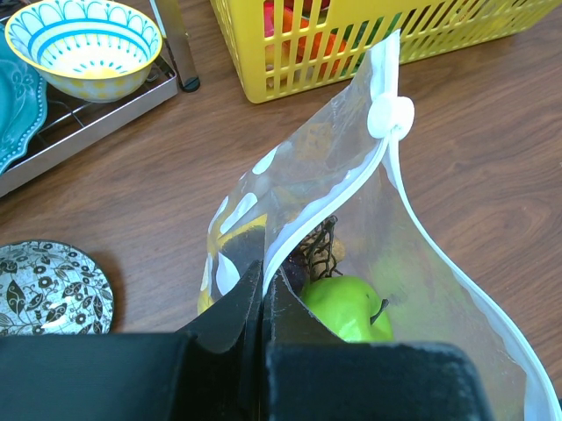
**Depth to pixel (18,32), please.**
Close to 287 mm.

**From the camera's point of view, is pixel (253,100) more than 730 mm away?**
no

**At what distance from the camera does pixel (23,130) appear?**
Its depth is about 293 mm.

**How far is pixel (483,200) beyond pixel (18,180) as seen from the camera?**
Just about 71 mm.

